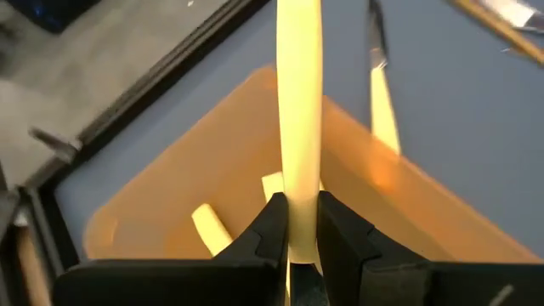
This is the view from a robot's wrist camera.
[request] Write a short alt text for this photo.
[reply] Black gripper holding a pale yellow stick-like object
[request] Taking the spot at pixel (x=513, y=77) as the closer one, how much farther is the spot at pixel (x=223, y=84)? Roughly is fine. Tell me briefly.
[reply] 8 cm more distance.
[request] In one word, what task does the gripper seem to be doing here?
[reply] Sorting
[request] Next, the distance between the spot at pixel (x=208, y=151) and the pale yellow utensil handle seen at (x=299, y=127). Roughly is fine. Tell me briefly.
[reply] approx 19 cm
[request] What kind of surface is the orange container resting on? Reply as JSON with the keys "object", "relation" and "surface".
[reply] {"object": "orange container", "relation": "on", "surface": "flat grey-blue surface"}
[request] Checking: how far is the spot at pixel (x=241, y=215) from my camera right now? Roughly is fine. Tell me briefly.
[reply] The camera is 23 cm from the spot at pixel (x=241, y=215).
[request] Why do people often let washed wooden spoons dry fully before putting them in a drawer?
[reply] Damp wood can grow mould or crack over time.
